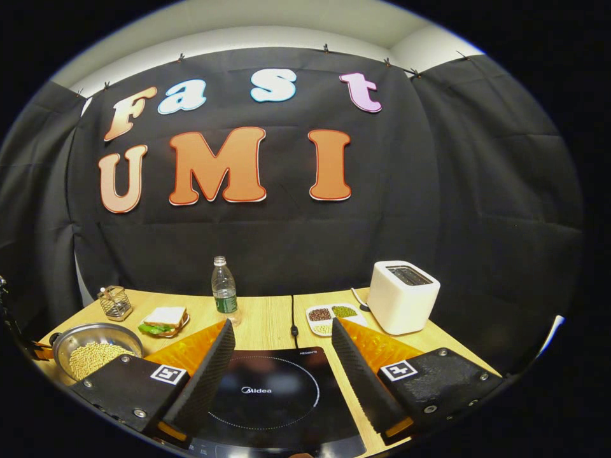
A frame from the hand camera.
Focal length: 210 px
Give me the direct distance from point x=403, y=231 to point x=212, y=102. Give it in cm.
96.0 cm
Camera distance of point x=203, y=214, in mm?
645 mm
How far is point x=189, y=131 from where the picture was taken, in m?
0.592 m
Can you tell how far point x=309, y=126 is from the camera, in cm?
66.1 cm
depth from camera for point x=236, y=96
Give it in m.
0.604 m
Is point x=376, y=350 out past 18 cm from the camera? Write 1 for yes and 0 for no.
0
